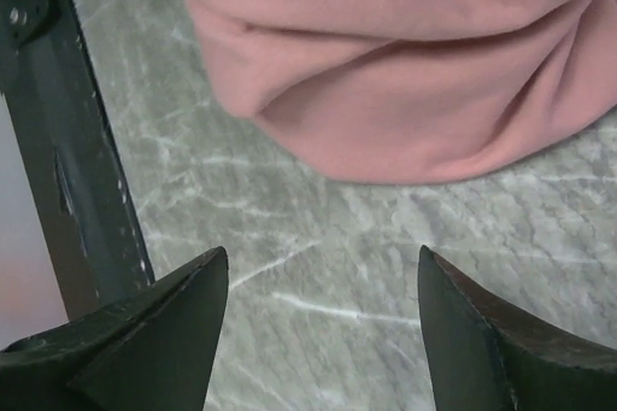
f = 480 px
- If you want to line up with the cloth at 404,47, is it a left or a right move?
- Right.
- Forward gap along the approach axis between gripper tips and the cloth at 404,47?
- Approximately 8.5 cm.
